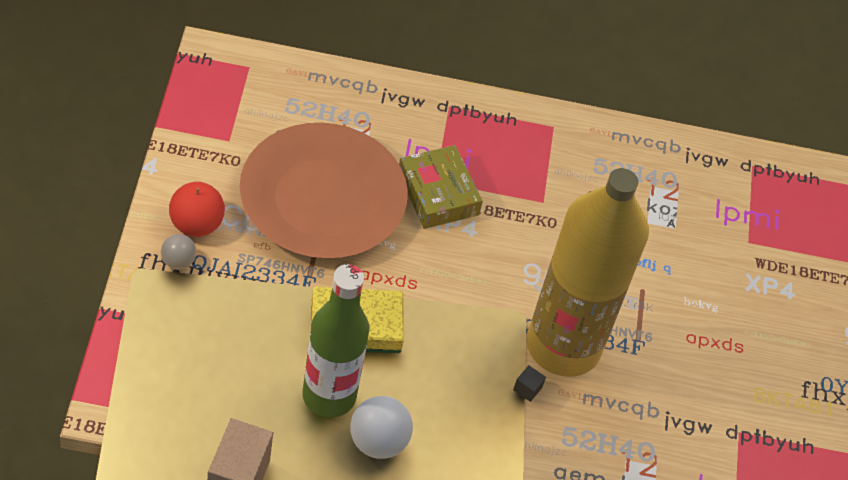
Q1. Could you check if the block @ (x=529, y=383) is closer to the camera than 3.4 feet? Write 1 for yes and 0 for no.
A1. 0

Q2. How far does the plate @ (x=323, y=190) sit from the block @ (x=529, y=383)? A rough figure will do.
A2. 1 foot.

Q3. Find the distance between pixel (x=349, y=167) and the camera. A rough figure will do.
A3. 7 feet.

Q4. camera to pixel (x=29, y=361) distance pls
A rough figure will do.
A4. 9 feet.

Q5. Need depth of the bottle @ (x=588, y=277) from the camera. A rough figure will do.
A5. 6 feet.

